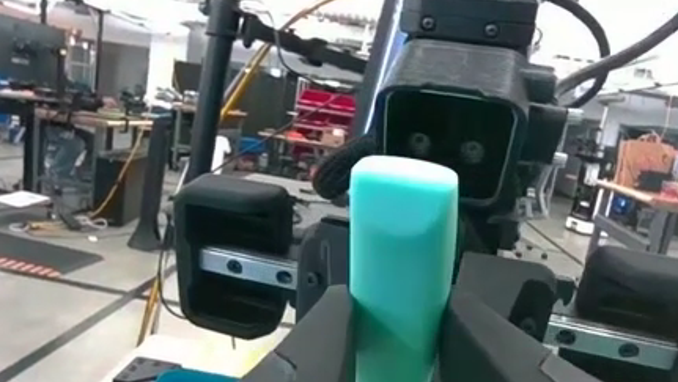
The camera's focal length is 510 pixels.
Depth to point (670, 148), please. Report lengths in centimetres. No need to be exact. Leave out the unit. 365
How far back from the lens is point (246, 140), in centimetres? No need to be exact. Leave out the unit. 475
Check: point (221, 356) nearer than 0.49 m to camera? nope
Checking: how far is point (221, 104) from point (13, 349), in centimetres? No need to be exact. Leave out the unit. 182
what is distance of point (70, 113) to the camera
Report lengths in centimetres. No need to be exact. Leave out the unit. 385
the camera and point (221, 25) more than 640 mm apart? yep
